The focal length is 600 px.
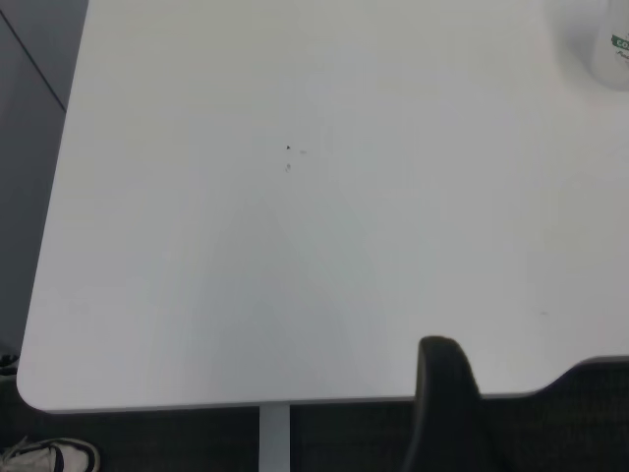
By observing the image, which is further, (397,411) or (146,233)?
(397,411)

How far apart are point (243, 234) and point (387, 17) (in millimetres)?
290

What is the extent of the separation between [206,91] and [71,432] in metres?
1.01

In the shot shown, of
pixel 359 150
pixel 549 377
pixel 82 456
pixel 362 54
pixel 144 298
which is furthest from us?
pixel 82 456

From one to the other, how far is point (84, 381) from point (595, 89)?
0.53 metres

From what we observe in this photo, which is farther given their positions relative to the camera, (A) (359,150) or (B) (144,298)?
(A) (359,150)

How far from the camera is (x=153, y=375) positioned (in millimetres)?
474

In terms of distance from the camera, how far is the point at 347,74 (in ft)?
1.98

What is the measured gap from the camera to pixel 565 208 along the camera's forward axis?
0.52m

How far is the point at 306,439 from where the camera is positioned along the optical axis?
4.172 feet

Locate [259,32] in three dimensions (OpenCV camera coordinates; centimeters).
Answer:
(-6.4, -22.1, 63.5)

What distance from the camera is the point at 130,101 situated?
60.3 cm

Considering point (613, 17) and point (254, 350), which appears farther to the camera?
point (613, 17)

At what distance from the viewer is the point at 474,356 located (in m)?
0.47

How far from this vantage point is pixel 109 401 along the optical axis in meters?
0.47

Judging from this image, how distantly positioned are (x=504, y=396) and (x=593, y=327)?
0.09 metres

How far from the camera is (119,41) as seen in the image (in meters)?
0.64

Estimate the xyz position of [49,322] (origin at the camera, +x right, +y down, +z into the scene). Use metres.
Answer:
(-0.223, 0.065, 0.500)

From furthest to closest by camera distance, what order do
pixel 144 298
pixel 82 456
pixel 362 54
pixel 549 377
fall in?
pixel 82 456
pixel 362 54
pixel 144 298
pixel 549 377

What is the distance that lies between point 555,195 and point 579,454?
34.39 inches

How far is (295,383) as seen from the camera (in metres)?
0.46

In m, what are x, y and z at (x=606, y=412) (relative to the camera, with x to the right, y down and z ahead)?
(0.580, 0.345, 1.236)

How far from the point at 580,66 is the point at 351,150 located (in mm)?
243
